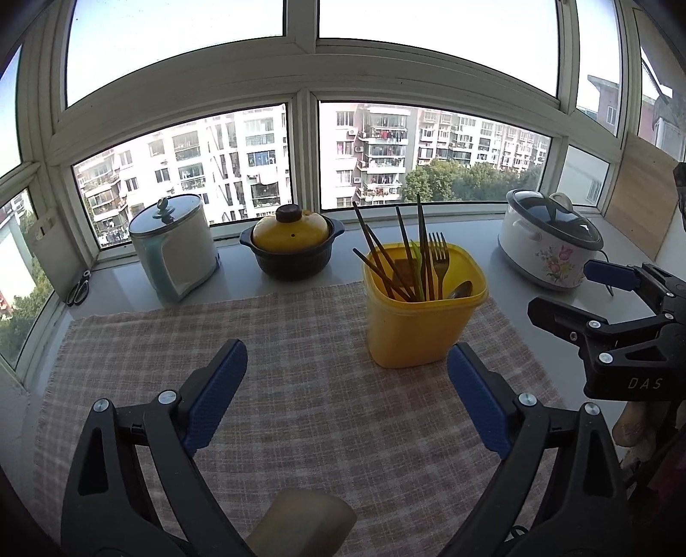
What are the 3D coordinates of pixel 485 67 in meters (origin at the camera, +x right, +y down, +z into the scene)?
(0.387, -0.560, 0.485)

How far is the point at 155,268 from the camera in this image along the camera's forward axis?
14.02 inches

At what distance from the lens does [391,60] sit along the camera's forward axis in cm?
41.1

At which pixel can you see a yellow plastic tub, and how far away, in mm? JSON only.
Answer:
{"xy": [422, 319], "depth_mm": 266}

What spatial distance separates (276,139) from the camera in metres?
0.532

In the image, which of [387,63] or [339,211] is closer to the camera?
[387,63]

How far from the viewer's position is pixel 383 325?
0.946 ft

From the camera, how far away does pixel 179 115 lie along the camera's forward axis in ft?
1.327

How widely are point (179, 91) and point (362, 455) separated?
67.6 cm

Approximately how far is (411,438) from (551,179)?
99.7cm

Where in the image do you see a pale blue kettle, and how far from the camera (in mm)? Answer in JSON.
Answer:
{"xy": [174, 247], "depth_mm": 390}

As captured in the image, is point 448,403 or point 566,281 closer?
point 448,403

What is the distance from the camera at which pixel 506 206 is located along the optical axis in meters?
0.777

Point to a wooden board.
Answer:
(639,202)

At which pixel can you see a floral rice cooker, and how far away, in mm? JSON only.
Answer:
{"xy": [549, 240], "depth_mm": 404}

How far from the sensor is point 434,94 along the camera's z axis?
476 mm

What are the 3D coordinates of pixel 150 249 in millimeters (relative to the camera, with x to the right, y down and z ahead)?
(-319, -35, 350)

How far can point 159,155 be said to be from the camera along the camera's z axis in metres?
0.471

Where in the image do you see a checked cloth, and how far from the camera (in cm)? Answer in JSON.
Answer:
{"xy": [300, 386], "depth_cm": 32.4}

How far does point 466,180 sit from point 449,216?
0.130 meters

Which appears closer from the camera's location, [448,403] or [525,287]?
[448,403]

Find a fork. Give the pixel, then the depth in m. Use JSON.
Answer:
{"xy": [440, 262], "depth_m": 0.335}

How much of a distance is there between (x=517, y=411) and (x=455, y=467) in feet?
0.861
